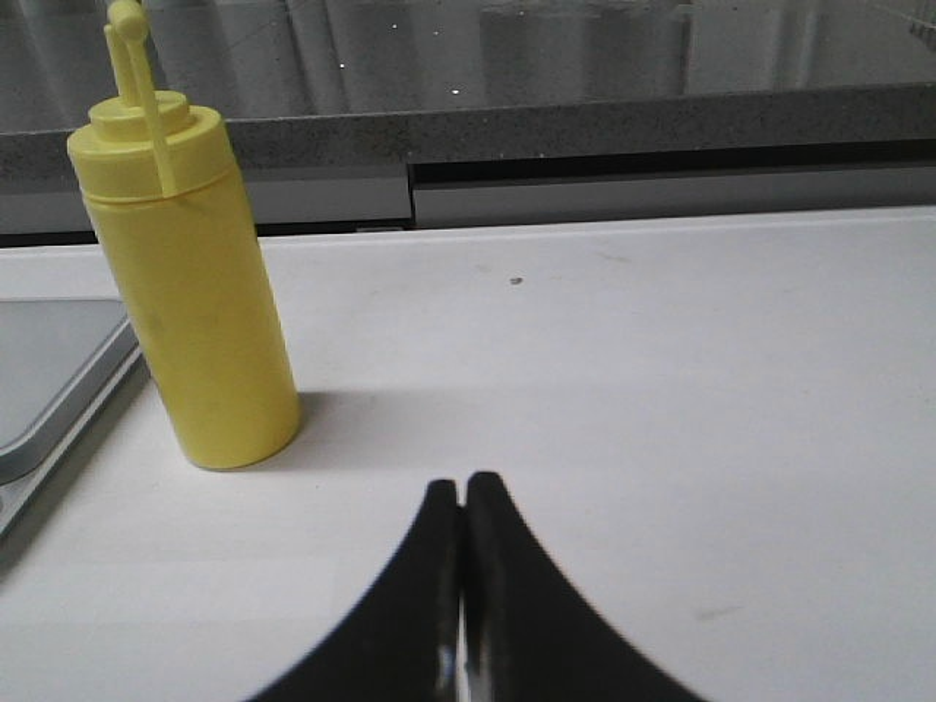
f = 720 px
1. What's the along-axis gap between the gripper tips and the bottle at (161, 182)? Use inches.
7.0 in
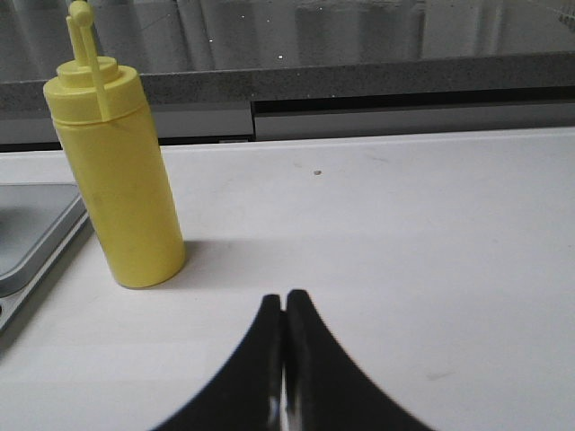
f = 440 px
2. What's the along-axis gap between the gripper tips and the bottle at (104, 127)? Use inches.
7.2 in
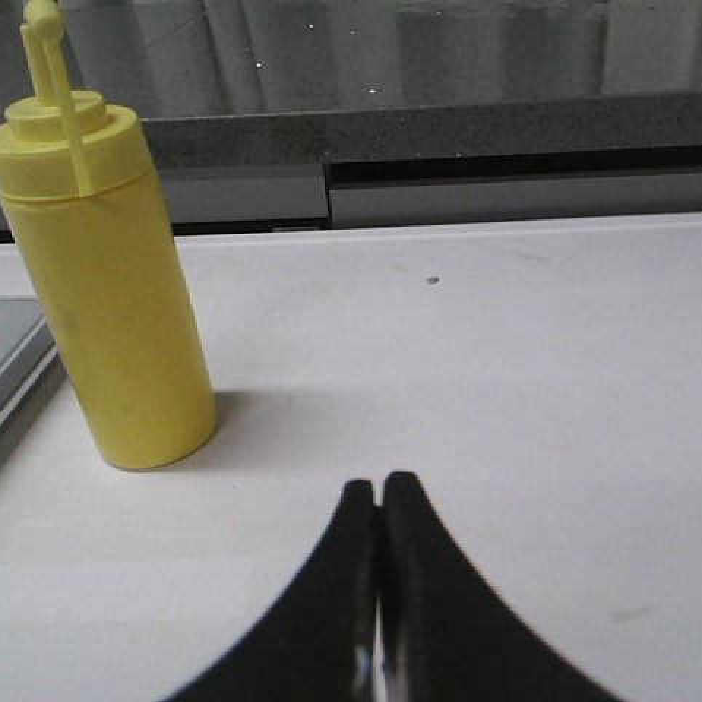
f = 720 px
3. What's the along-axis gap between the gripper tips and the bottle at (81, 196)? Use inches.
7.0 in
